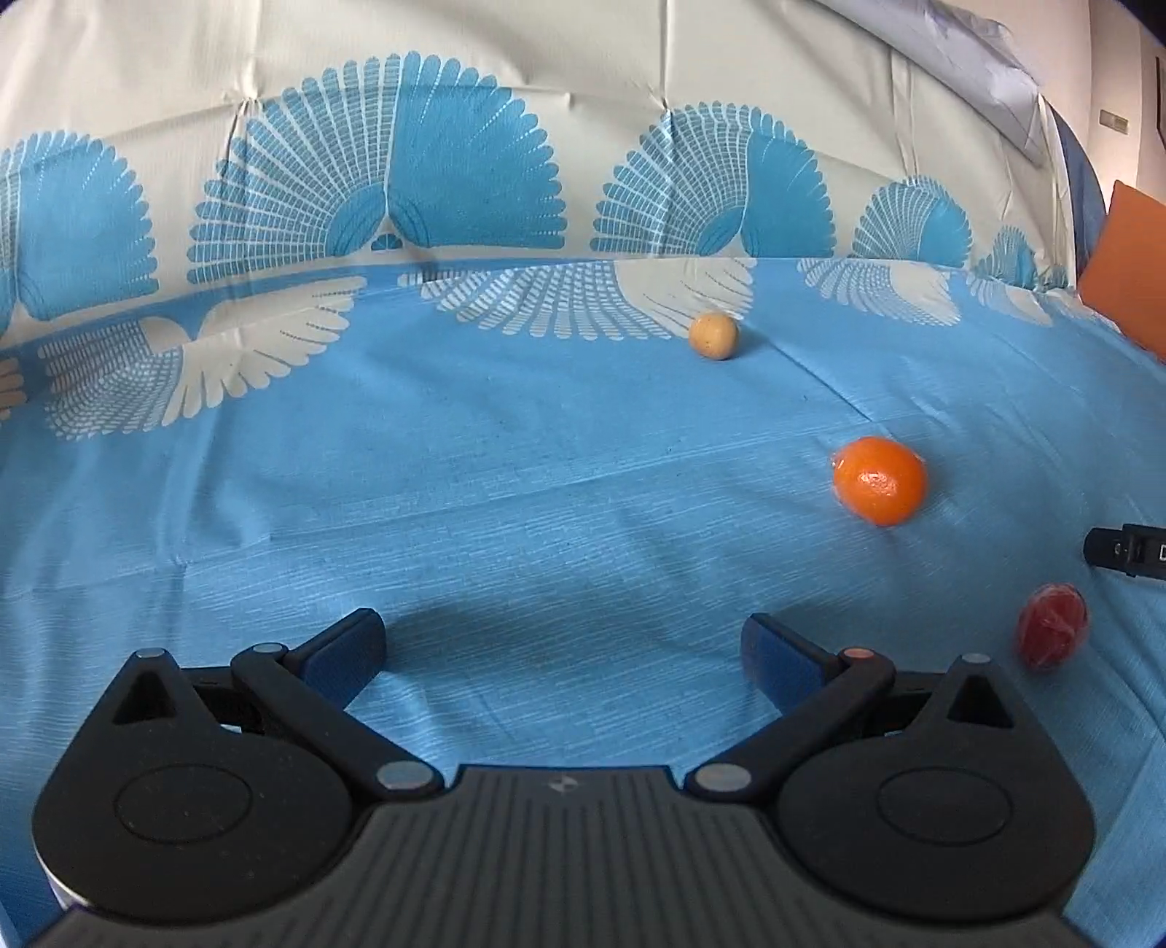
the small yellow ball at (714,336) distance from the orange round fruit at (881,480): 13.2 centimeters
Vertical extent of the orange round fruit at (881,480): 2.3 centimeters
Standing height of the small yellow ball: 1.9 centimeters
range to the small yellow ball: 28.1 centimeters
